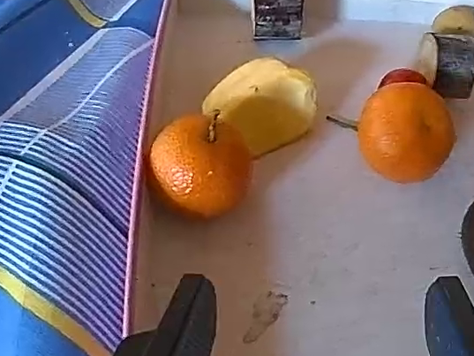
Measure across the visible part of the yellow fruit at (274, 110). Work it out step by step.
Actual span ≈ 4.2 cm
Opposite edges: (230, 73), (303, 134)
Span in the image = √((303 − 230)² + (134 − 73)²) = 95 px
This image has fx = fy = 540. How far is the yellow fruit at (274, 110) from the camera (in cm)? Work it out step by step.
Distance = focal length × actual span ÷ span in the image = 540 × 4.2 ÷ 95 = 23.9 cm
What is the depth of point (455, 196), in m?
0.24
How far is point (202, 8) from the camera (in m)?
0.29
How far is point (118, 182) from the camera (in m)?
0.21
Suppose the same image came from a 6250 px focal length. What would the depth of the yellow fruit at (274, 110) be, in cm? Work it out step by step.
Distance = focal length × actual span ÷ span in the image = 6250 × 4.2 ÷ 95 = 276.3 cm
